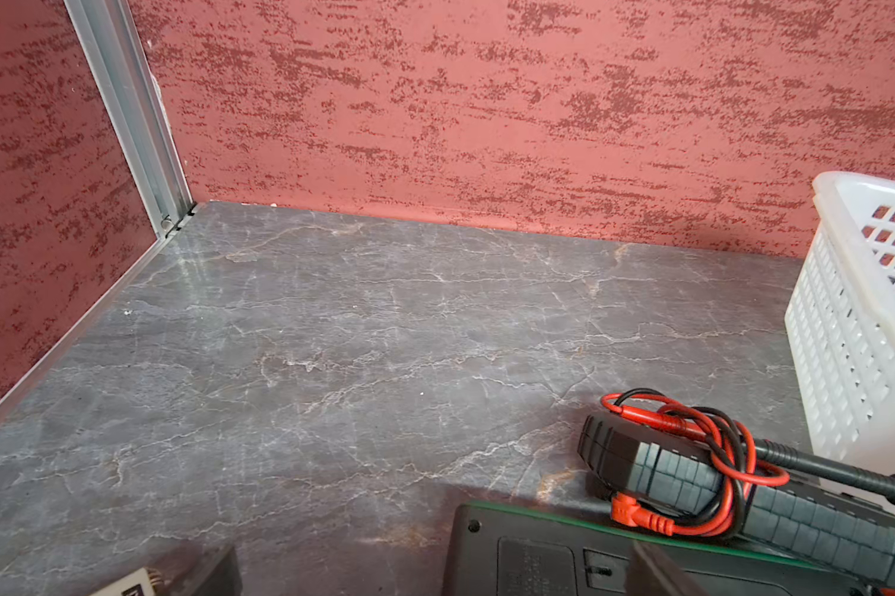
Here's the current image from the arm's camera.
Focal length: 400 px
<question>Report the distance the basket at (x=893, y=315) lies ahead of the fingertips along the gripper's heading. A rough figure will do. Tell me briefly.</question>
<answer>9cm more.</answer>
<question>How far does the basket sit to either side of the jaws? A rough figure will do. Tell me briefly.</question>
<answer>20cm right.</answer>
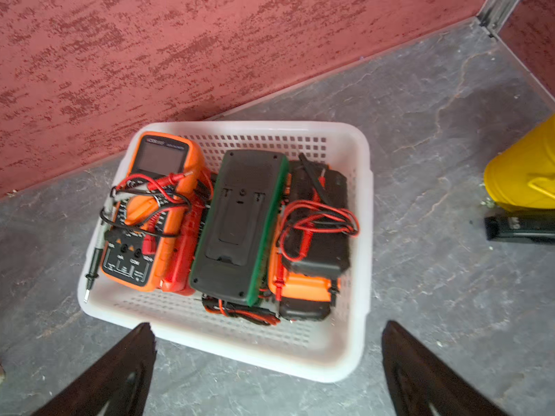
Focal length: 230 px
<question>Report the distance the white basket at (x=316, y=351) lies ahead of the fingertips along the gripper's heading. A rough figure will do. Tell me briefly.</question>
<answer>9cm more.</answer>
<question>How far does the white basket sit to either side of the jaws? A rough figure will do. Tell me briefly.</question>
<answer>5cm right.</answer>
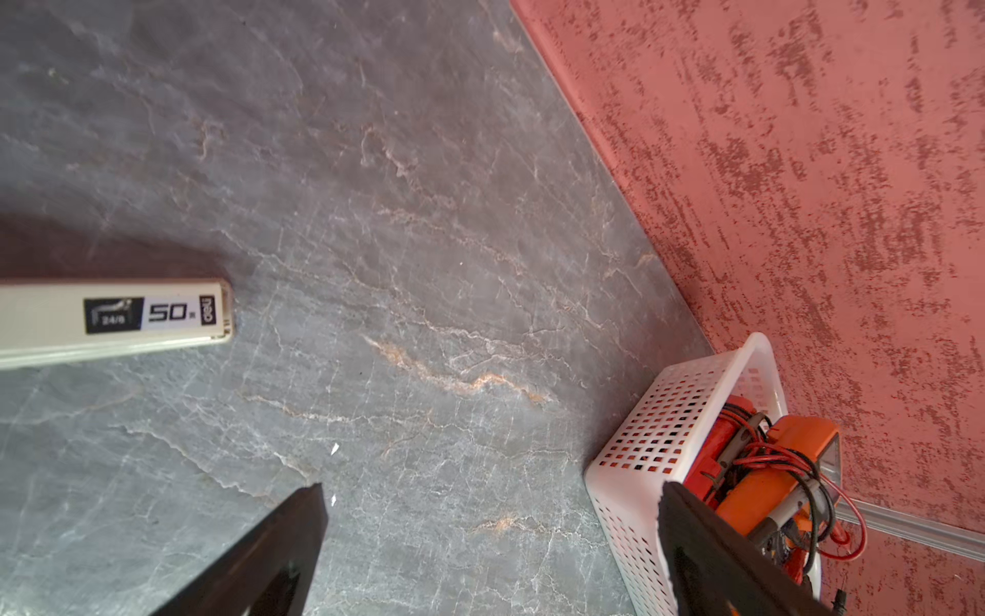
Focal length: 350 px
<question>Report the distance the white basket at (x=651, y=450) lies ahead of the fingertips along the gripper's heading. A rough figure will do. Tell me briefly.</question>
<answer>16cm more.</answer>
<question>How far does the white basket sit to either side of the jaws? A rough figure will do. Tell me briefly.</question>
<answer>14cm right.</answer>
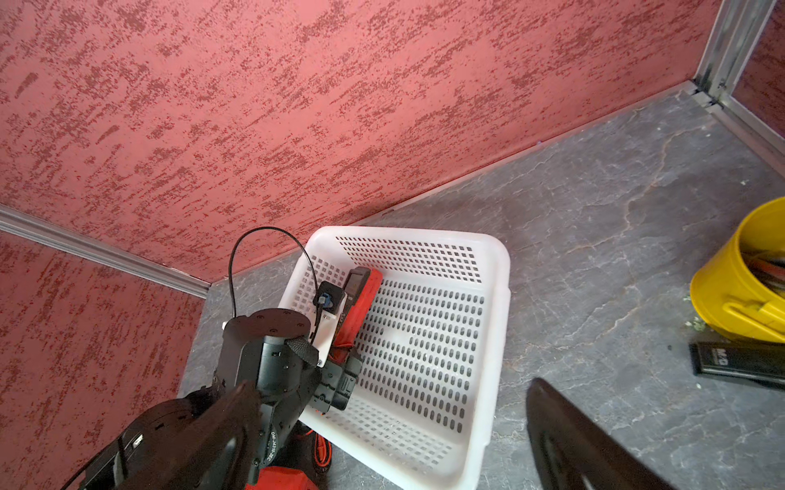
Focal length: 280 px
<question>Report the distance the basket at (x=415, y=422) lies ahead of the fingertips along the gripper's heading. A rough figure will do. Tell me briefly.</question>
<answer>17cm more.</answer>
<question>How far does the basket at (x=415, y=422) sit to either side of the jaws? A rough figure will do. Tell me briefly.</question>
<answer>4cm right.</answer>
